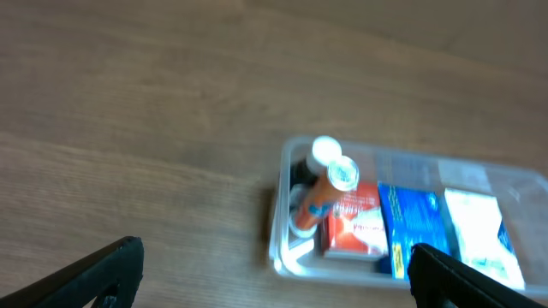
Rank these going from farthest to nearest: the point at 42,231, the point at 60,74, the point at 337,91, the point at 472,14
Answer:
1. the point at 472,14
2. the point at 337,91
3. the point at 60,74
4. the point at 42,231

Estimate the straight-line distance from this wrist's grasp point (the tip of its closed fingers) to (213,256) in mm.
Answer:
232

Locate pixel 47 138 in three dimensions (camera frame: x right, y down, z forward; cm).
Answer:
(-27.3, -2.0, 32.9)

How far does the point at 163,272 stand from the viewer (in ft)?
0.939

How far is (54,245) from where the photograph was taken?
27.8 cm

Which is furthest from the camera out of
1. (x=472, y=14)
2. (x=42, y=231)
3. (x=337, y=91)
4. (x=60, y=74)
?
(x=472, y=14)

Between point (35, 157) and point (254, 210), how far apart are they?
0.850 ft

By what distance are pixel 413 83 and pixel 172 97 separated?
42.8 cm

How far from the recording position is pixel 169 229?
30.8 centimetres

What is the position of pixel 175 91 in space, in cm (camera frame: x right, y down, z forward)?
(-14.5, -9.1, 40.0)

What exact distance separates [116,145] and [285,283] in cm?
26.2

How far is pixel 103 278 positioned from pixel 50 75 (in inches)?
16.39

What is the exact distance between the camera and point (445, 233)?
33.4 centimetres

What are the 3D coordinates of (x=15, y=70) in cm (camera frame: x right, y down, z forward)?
(-34.3, -11.2, 36.4)

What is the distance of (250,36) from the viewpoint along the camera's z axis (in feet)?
1.612

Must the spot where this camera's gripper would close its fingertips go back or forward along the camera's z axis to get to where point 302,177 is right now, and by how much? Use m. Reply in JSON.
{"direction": "forward", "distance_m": 0.194}

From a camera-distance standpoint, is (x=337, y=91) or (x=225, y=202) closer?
(x=225, y=202)

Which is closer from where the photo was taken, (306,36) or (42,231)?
(42,231)

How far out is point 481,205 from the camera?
35.5 centimetres

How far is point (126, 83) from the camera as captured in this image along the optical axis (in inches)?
15.35

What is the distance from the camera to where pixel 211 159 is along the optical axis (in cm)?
36.0

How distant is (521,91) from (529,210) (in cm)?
30.0

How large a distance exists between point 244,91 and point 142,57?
0.532ft

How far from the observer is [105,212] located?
0.994ft

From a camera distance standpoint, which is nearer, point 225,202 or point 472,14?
point 225,202

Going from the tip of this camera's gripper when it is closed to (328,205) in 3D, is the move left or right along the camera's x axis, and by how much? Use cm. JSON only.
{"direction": "right", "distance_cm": 4.8}

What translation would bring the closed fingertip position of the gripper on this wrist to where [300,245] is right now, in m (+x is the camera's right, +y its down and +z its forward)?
(0.030, 0.072, 0.232)
